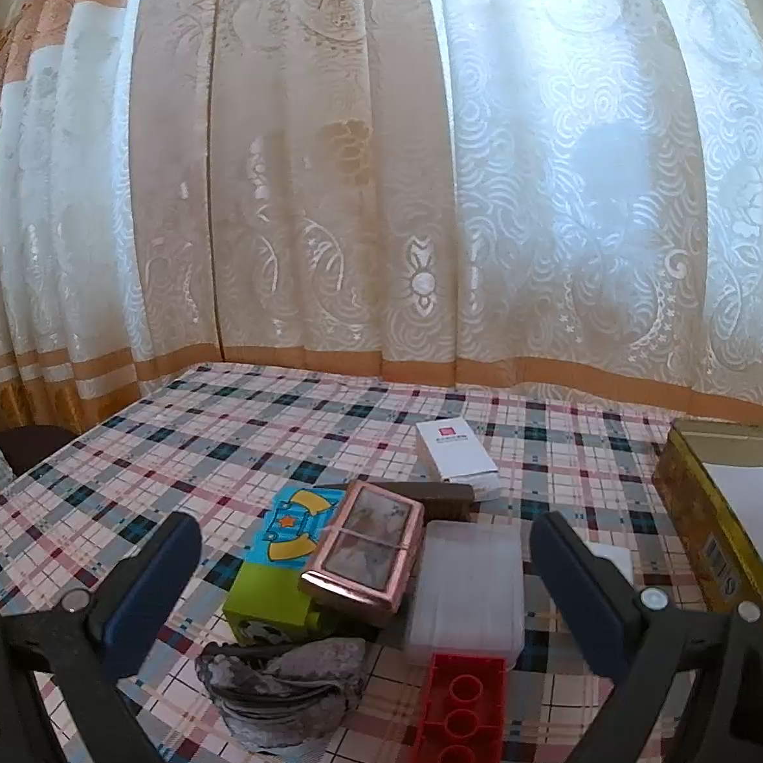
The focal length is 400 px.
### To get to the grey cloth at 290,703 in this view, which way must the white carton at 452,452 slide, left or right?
left

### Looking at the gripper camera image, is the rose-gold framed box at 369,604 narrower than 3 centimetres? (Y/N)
N

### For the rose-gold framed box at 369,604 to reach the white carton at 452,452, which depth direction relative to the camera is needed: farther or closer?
farther

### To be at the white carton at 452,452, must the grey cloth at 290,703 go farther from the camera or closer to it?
farther

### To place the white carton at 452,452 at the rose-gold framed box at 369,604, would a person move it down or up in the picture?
down

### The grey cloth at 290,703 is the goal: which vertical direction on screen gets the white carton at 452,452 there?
down

